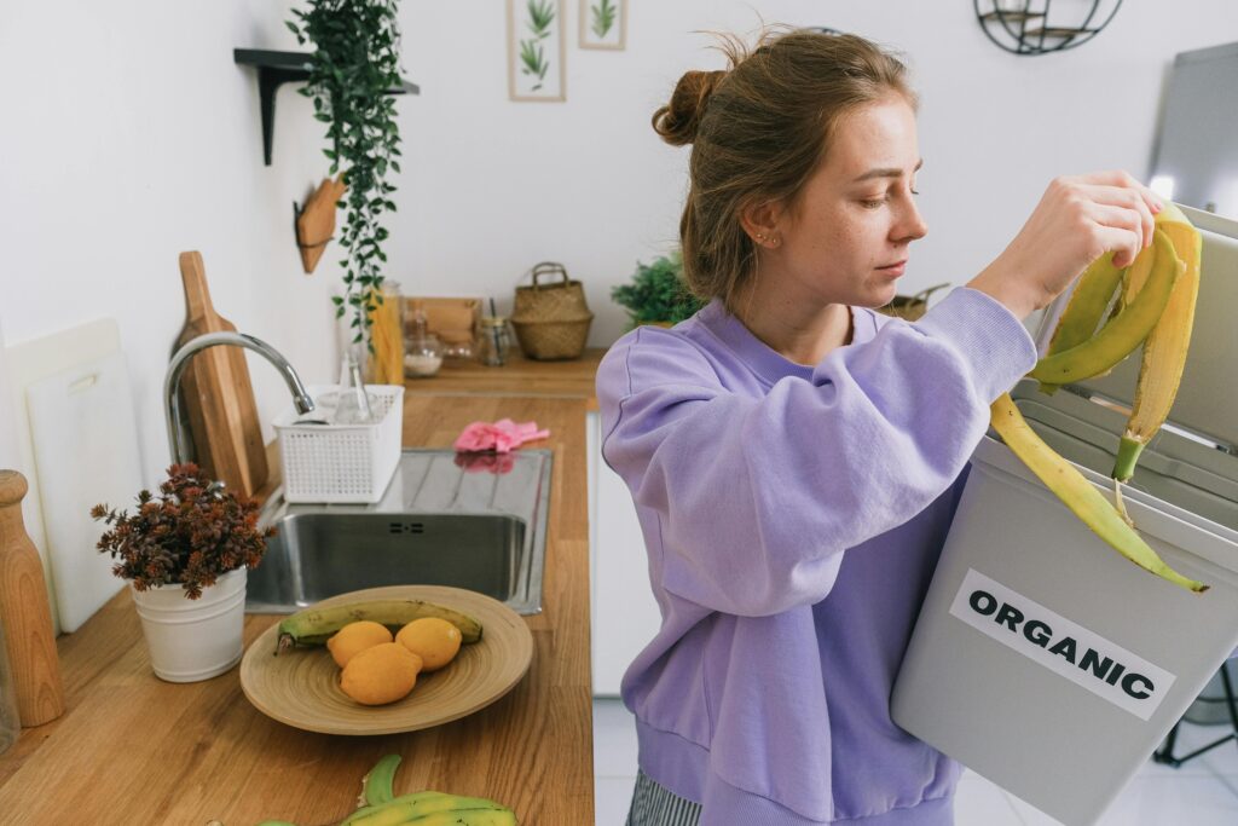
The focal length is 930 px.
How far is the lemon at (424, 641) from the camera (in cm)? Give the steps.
Opposite edges: (413, 620), (452, 661)
True span ≈ 6.2 cm
Apparent span = √((452 − 413)² + (661 − 620)²) = 57 px
Depth = focal length × true span ÷ apparent span = 930 × 6.2 ÷ 57 = 101.2 cm
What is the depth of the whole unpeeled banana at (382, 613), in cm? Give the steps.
Opposite edges: (278, 628), (479, 623)
True span ≈ 23.0 cm
Apparent span = √((479 − 278)² + (628 − 623)²) = 201 px
Depth = focal length × true span ÷ apparent span = 930 × 23.0 ÷ 201 = 106.4 cm
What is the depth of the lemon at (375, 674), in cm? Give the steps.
Opposite edges: (340, 673), (420, 673)
True span ≈ 8.1 cm
Apparent span = 420 − 340 = 80 px
Depth = focal length × true span ÷ apparent span = 930 × 8.1 ÷ 80 = 94.2 cm
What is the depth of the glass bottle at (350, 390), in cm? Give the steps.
Opposite edges: (355, 348), (343, 424)
True span ≈ 13.2 cm
Apparent span = √((355 − 343)² + (424 − 348)²) = 77 px
Depth = focal length × true span ÷ apparent span = 930 × 13.2 ÷ 77 = 159.4 cm
